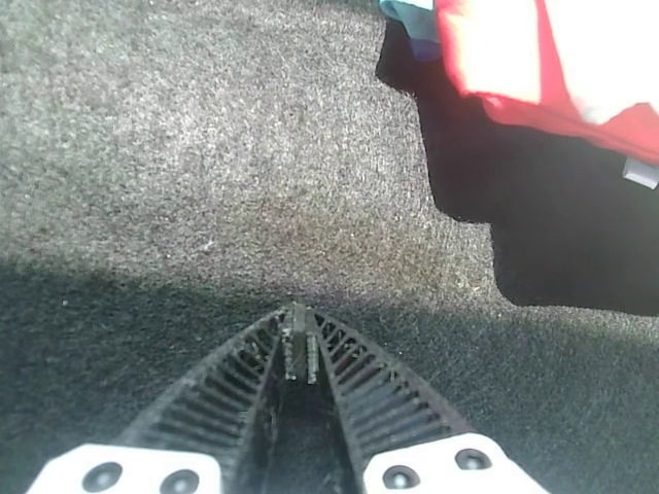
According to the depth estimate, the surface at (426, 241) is sixteen centimetres from the camera.
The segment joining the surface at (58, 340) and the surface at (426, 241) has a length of eleven centimetres.
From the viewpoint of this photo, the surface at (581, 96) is eleven centimetres away.
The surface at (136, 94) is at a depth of fourteen centimetres.
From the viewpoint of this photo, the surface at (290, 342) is twelve centimetres away.
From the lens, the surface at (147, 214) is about fourteen centimetres away.
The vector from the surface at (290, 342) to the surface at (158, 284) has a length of four centimetres.
